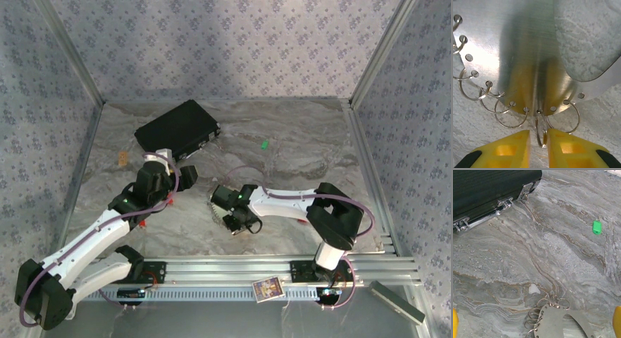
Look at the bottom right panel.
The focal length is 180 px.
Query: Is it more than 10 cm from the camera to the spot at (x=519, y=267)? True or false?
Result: true
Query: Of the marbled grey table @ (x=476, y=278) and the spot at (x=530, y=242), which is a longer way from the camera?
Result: the spot at (x=530, y=242)
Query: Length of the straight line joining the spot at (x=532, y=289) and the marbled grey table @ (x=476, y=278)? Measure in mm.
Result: 94 mm
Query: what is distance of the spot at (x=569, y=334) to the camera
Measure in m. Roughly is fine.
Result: 0.29 m
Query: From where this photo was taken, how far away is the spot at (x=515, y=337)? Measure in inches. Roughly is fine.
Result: 10 in
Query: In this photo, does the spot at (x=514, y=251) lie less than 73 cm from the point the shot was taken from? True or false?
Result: true
